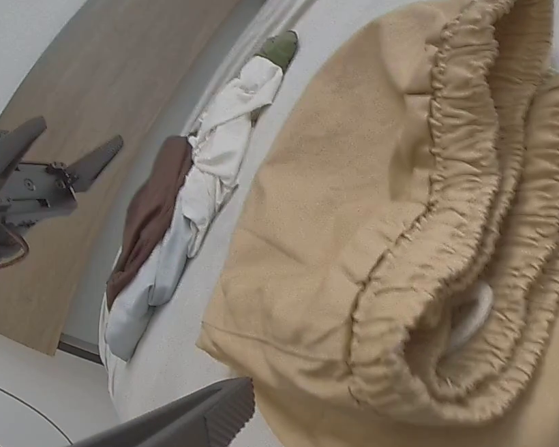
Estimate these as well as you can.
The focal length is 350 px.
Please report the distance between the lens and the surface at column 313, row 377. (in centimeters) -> 10.7 cm from the camera.
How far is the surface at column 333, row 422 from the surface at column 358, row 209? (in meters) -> Approximately 0.102 m.
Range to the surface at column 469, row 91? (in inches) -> About 3.9 in from the camera.
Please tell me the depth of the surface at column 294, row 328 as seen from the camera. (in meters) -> About 0.119 m.
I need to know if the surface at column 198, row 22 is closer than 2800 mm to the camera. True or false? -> true
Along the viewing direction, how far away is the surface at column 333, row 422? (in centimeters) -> Around 13.8 cm.
